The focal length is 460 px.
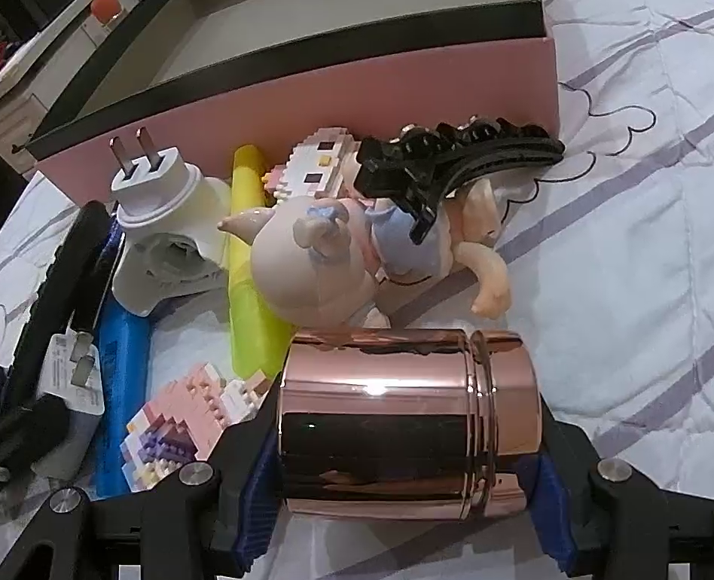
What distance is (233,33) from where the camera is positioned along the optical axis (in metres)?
0.300

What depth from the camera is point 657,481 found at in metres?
0.093

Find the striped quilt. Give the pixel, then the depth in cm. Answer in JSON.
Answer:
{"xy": [712, 203], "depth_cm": 12.1}

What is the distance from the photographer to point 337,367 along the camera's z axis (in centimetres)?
9.6

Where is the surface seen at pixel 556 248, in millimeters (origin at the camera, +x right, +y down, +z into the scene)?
(63, -13, 137)

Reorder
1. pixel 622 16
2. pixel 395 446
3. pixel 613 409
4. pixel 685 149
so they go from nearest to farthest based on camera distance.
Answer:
pixel 395 446, pixel 613 409, pixel 685 149, pixel 622 16

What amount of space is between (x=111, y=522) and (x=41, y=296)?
127mm

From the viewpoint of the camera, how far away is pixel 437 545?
10.7 cm

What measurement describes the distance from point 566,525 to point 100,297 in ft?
0.607

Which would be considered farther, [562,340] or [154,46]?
[154,46]

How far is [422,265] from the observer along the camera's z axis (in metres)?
0.128

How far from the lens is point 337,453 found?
0.290 feet

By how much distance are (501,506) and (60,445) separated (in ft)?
0.495

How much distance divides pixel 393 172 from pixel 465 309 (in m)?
0.053

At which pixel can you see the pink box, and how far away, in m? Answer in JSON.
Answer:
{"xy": [334, 105], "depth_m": 0.164}

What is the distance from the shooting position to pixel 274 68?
0.155 meters

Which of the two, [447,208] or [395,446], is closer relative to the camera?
[395,446]

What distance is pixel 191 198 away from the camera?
0.156 m

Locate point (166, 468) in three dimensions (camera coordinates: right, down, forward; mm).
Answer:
(-59, 55, 127)
